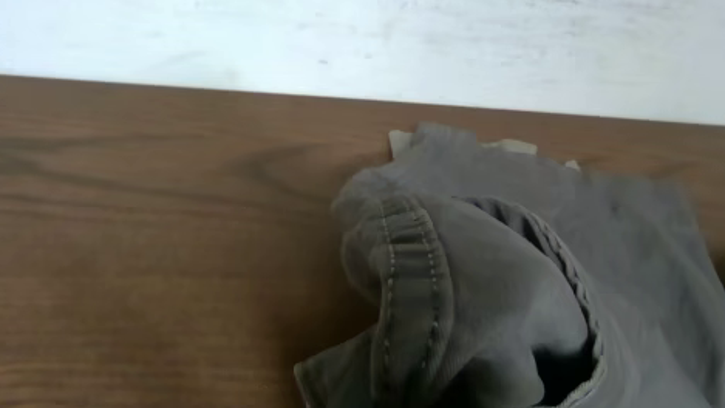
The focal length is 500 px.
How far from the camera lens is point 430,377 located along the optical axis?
77 mm

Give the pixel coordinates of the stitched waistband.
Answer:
(410, 295)

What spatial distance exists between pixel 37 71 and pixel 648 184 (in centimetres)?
61.4

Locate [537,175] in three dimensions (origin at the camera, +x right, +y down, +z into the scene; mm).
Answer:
(176, -29, 491)

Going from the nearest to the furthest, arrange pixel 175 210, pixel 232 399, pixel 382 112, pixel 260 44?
pixel 232 399
pixel 175 210
pixel 260 44
pixel 382 112

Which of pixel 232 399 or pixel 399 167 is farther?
pixel 399 167

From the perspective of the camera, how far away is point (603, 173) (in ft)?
1.671

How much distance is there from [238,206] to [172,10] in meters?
0.180

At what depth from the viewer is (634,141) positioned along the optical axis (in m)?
0.552

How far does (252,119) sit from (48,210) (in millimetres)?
184

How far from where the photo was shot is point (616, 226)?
1.486ft

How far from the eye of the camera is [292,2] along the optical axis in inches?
17.34

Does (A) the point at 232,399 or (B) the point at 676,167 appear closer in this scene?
(A) the point at 232,399

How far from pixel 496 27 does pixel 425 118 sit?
0.117 metres

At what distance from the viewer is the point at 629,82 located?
0.525 meters

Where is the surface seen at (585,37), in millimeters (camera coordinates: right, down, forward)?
(222, -166, 478)

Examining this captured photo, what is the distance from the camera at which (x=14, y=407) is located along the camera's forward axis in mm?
330

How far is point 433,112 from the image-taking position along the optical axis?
1.757 feet
